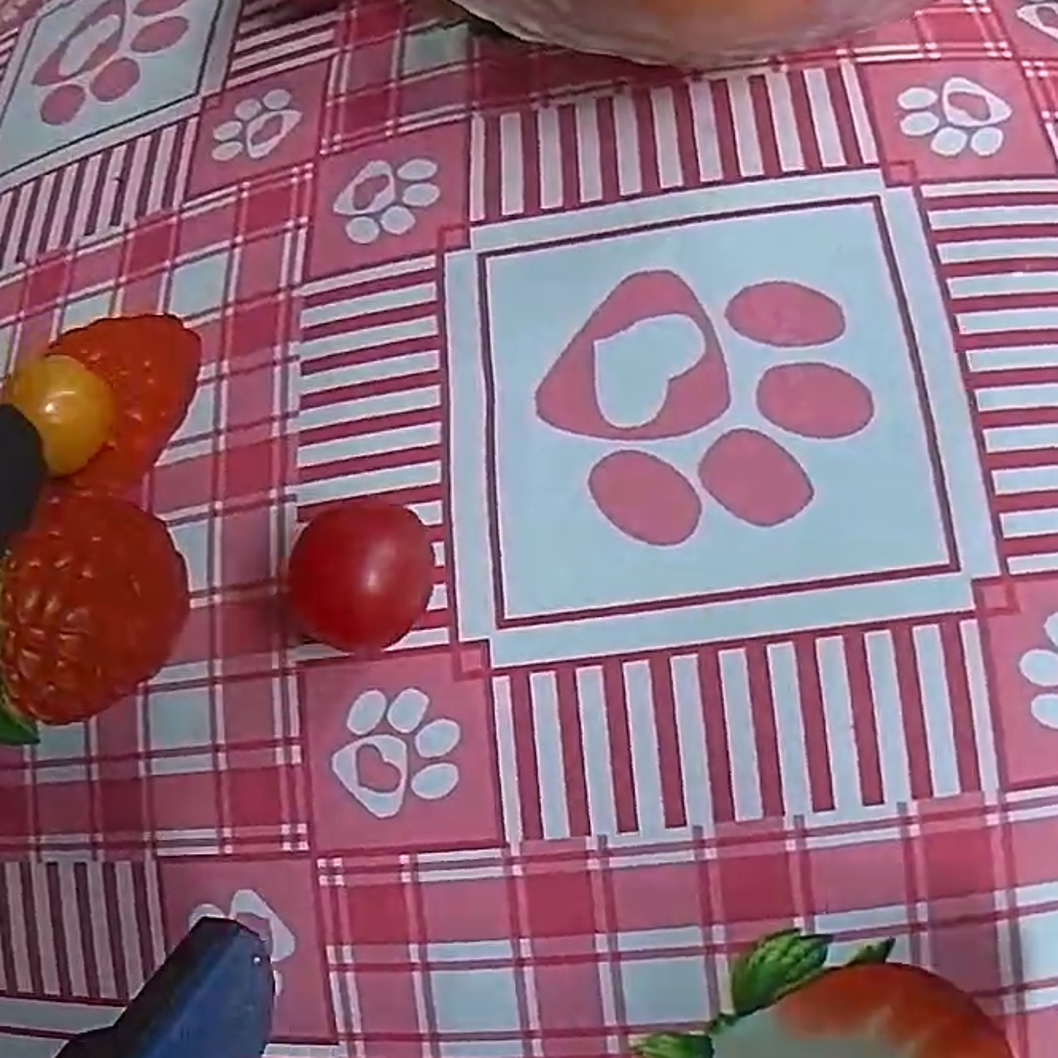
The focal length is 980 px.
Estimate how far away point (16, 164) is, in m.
0.169
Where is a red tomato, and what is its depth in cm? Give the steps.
Pixel: (361, 575)
Opposite edges: (340, 651), (378, 498)
Span in pixels = sqrt((378 - 340)^2 + (651 - 498)^2) = 158 px
True span: about 2.1 cm
Depth = focal length * true span / span in pixels = 980 * 2.1 / 158 = 13.0 cm
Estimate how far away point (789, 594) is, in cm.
13.4
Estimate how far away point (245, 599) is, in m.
0.143
